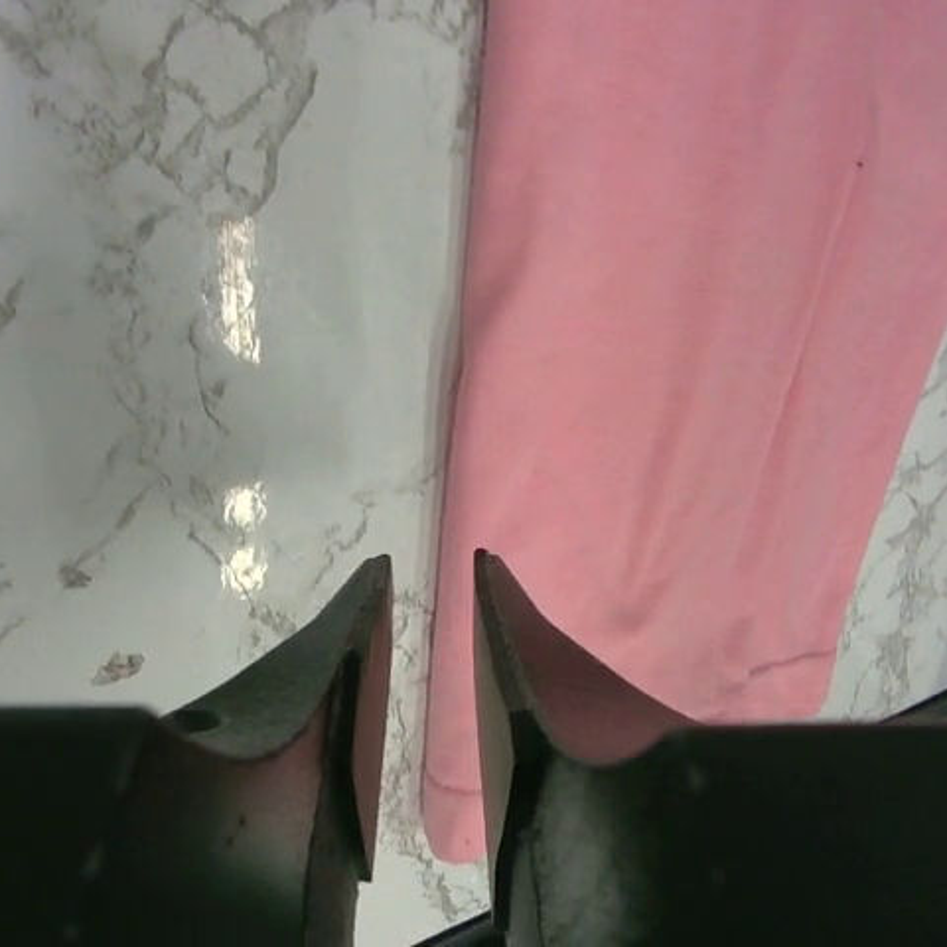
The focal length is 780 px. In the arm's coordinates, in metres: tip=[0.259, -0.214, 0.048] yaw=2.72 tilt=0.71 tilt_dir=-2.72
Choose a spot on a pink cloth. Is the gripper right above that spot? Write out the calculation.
Pink cloth: at (730, 206)
Spot straight below the gripper: (349, 505)
Error right in the image ≈ 0.108 m
Error up in the image ≈ 0.064 m
Image right, in the arm's axes = (cos(yaw), sin(yaw)) = (cos(2.72), sin(2.72)) = (-0.912, 0.409)
Image up, in the arm's axes = (-sin(yaw), cos(yaw)) = (-0.409, -0.912)
Move = error right × image right + error up × image up = 0.108 × (-0.912, 0.409) + 0.064 × (-0.409, -0.912) = (-0.125, -0.014) m
Goal = tip + move = (0.259, -0.214) + (-0.125, -0.014) = (0.134, -0.228) m
Length of the move = √((-0.125)² + (-0.014)²) = 0.126 m
Lined up (within 0.02 m)? 0.126 ≥ 0.02, so no
